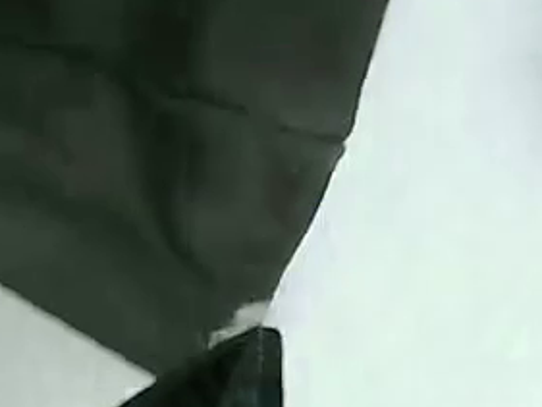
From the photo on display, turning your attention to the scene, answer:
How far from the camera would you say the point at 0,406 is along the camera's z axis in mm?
199

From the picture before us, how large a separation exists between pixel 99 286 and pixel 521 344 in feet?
0.313

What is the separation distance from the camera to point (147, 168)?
0.182m

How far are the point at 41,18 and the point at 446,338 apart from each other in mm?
110

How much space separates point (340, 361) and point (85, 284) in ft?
0.193

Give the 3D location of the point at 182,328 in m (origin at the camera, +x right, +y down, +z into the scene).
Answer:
(-0.020, 0.028, 0.193)

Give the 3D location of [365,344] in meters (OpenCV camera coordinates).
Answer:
(0.021, 0.032, 0.195)

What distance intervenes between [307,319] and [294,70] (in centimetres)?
5.5

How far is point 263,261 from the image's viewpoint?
0.187 metres

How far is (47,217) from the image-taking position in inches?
7.33

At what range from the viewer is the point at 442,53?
17.9cm

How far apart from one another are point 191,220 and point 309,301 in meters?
0.032

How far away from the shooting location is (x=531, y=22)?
0.178 m

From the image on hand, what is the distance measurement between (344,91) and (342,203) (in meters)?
0.024

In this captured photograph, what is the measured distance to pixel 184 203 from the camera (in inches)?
7.17

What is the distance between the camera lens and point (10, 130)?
18.2cm

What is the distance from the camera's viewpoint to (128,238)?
0.187 metres

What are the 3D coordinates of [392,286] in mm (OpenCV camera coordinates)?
(27, 18, 192)
